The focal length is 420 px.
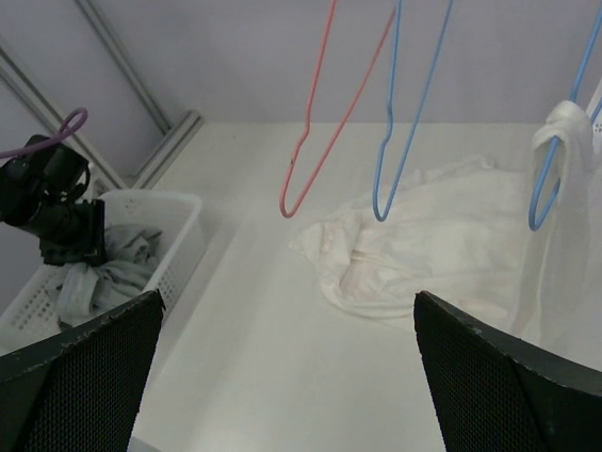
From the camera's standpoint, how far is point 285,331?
616 millimetres

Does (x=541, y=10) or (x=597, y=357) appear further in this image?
(x=541, y=10)

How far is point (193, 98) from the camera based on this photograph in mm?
1037

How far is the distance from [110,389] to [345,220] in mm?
608

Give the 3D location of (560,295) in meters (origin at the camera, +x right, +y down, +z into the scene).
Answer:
(0.224, 0.060, 0.358)

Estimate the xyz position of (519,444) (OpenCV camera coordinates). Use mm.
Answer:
(43, 43, 81)

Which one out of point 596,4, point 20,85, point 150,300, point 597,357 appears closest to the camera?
point 150,300

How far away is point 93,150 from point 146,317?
2.649ft

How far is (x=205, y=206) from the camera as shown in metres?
0.87

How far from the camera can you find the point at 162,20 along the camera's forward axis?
884 mm

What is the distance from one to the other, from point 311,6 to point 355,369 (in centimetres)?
60.3

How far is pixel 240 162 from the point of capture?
3.063 ft

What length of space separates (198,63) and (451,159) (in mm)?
586

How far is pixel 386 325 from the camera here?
0.57 m

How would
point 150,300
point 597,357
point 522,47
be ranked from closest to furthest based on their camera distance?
point 150,300 < point 597,357 < point 522,47

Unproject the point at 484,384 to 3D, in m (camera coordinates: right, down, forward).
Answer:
(0.043, 0.037, 0.097)

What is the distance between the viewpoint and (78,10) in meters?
0.90

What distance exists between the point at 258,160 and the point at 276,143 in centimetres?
6.0

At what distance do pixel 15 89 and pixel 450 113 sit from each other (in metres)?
0.78

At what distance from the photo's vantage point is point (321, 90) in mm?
867

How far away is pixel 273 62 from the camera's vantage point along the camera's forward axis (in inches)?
33.76

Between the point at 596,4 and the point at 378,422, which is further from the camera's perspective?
the point at 596,4

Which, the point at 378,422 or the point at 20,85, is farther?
the point at 20,85
